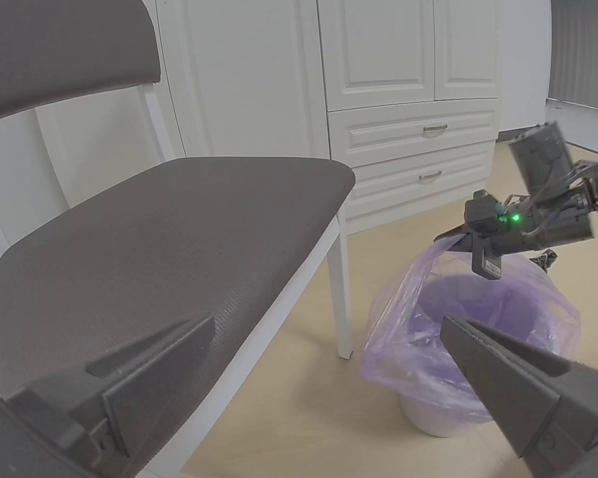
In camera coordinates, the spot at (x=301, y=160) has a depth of 326 mm.
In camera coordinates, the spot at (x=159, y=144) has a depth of 448 mm.
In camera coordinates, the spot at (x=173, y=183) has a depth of 323 mm.
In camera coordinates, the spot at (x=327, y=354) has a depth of 562 mm.
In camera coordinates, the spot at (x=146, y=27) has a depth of 318 mm.
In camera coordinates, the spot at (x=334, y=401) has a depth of 471 mm.
